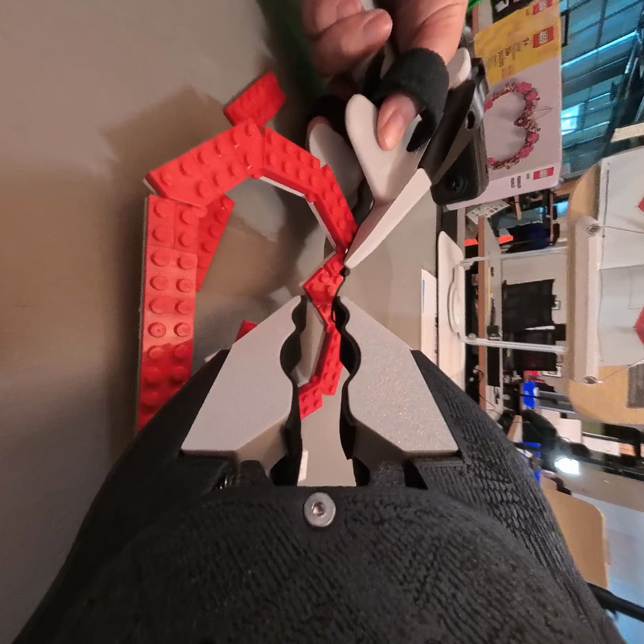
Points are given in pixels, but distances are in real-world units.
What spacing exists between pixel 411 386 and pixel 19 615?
0.133 meters

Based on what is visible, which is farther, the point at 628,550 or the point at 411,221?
the point at 628,550

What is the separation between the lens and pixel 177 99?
117mm

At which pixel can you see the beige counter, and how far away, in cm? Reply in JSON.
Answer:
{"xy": [69, 105], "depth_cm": 9.0}

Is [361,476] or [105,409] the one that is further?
[361,476]

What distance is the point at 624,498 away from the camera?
4748 mm

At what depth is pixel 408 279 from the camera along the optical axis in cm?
31.7

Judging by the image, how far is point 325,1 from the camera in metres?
0.134

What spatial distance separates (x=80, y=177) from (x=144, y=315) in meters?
0.052

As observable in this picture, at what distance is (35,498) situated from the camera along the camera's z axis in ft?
0.269

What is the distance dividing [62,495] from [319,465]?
0.137 meters

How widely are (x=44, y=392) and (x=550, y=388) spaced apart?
15.947 ft

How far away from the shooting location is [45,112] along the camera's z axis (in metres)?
0.085

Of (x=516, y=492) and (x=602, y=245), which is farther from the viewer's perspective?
(x=602, y=245)

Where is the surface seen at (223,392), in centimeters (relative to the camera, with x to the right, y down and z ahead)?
(-2.9, 2.1, 7.9)

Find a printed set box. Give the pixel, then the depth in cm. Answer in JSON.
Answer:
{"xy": [516, 115], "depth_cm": 35.9}

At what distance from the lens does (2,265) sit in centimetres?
7.8

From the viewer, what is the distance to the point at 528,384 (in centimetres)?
327.5

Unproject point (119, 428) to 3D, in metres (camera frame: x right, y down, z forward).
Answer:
(-0.074, 0.039, 0.099)
